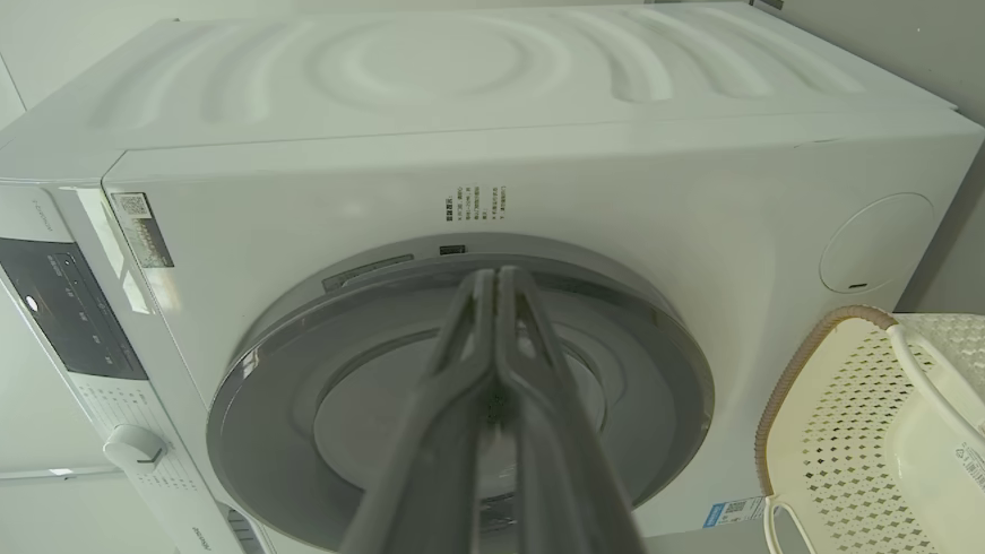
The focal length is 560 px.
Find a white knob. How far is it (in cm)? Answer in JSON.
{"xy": [135, 446], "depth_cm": 41.4}
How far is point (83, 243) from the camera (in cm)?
33.9
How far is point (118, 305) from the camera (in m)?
0.361
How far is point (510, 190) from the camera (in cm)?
34.6
